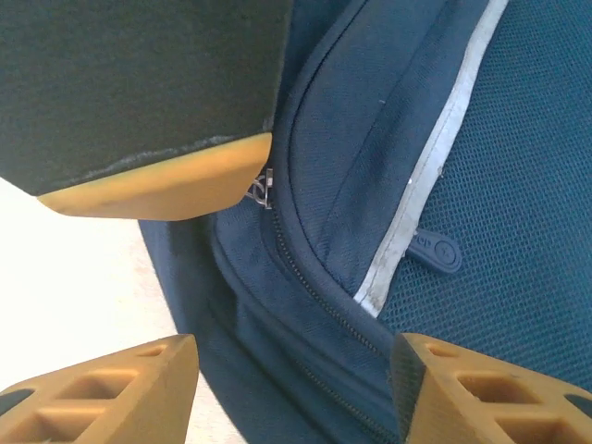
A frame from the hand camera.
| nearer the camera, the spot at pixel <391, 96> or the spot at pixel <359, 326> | the spot at pixel <359, 326> |
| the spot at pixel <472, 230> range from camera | 5.1 inches |
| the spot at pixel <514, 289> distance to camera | 4.9 inches |
